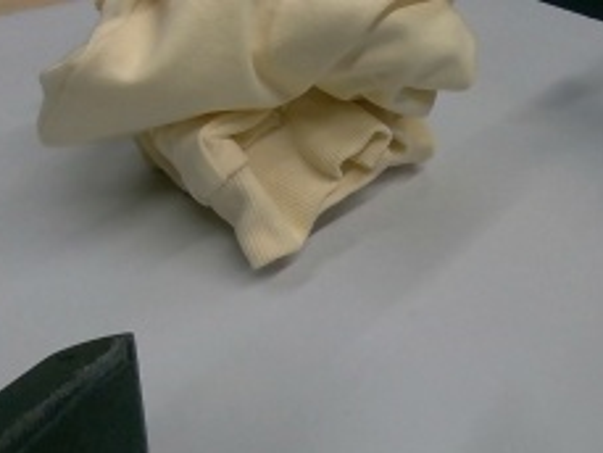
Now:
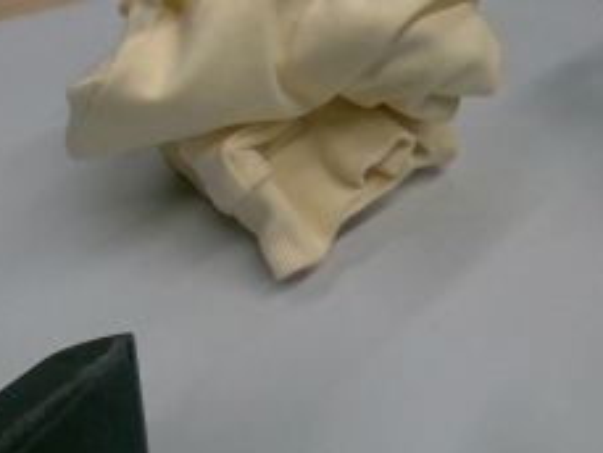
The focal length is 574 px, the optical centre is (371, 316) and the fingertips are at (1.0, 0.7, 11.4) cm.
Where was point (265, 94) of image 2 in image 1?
[242, 81]
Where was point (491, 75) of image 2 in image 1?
[466, 69]
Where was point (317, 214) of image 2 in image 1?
[294, 204]
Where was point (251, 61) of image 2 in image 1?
[228, 47]
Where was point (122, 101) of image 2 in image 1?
[97, 83]
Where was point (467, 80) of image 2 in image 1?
[442, 73]
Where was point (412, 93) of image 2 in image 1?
[388, 85]
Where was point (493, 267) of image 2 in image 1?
[471, 261]
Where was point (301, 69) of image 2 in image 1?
[278, 58]
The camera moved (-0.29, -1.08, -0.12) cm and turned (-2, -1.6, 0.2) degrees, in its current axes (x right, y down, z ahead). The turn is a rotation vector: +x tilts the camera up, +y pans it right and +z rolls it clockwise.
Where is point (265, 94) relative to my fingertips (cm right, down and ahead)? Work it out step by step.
Same point in image 1: (242, 81)
Lens distortion: small
Without the rotation = (242, 81) rotated by (2, 1.6, -0.2) degrees = (256, 59)
Parallax in y = 59 − 94 = -35 px
Pixels from centre = 59 − 316 = -257 px
Depth = (focal length × move down − pixels from centre × move ahead) ÷ parallax = (574 × (-1.08) − (-257) × (-0.12)) ÷ (-35) = (-619.92 − 30.84) ÷ (-35) = -650.76 ÷ (-35) = 18.6 cm
Right of the camera = (x − centre x) × depth ÷ focal length = (265 − 371) × 18.6 ÷ 574 = -3.4 cm
Down from the camera = (y − centre y) × depth ÷ focal length = (94 − 316) × 18.6 ÷ 574 = -7.2 cm
Offset = (right, down, depth) − fingertips = (-3.4, -7.2, 18.6) − (1.0, 0.7, 11.4) = (-4.4, -7.9, 7.2) cm
Between the fingers? no
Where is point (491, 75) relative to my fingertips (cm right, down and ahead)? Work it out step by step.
Same point in image 1: (466, 69)
Lens distortion: small
Without the rotation = (466, 69) rotated by (2, 1.6, -0.2) degrees = (483, 43)
Parallax in y = 43 − 75 = -32 px
Pixels from centre = 43 − 316 = -273 px
Depth = (focal length × move down − pixels from centre × move ahead) ÷ parallax = (574 × (-1.08) − (-273) × (-0.12)) ÷ (-32) = (-619.92 − 32.76) ÷ (-32) = -652.68 ÷ (-32) = 20.4 cm
Right of the camera = (x − centre x) × depth ÷ focal length = (491 − 371) × 20.4 ÷ 574 = 4.3 cm
Down from the camera = (y − centre y) × depth ÷ focal length = (75 − 316) × 20.4 ÷ 574 = -8.6 cm
Offset = (right, down, depth) − fingertips = (4.3, -8.6, 20.4) − (1.0, 0.7, 11.4) = (3.3, -9.3, 9.0) cm
Between the fingers? no
